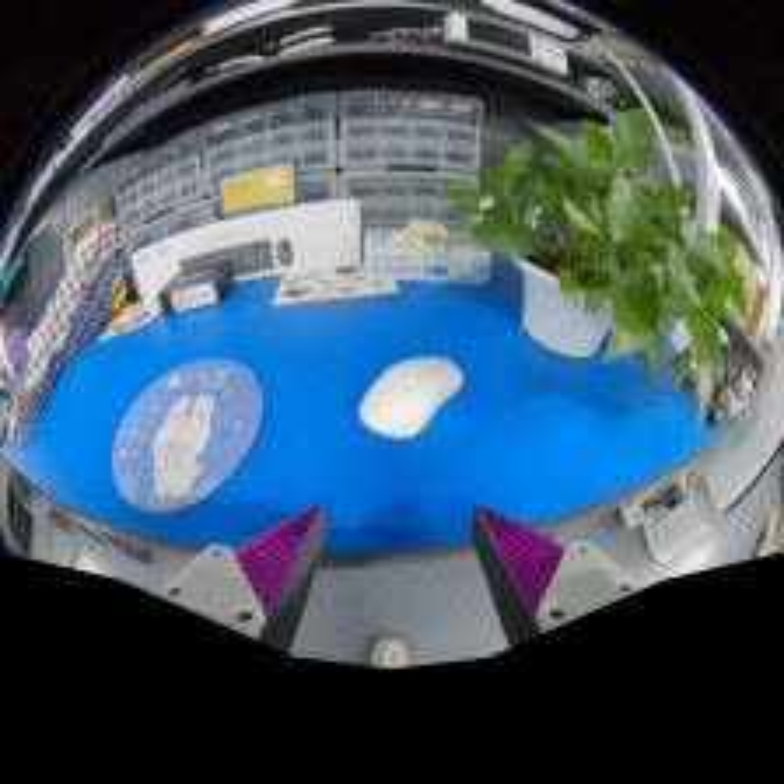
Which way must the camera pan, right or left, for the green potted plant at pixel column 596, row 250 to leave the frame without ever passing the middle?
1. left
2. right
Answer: 1.
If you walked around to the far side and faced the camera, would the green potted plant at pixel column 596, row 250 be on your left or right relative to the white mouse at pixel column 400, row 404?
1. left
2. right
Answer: 1.
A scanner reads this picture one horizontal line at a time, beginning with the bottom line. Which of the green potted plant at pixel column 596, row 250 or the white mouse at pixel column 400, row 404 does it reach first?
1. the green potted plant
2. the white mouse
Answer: 2.
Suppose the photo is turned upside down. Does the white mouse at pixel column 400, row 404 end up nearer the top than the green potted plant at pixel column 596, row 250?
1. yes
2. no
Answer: 1.
